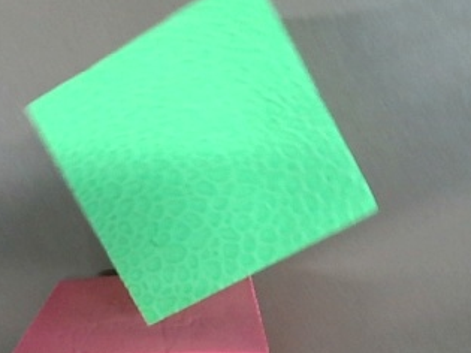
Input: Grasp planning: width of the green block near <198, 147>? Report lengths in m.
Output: 0.058
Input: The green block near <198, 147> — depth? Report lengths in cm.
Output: 12.8
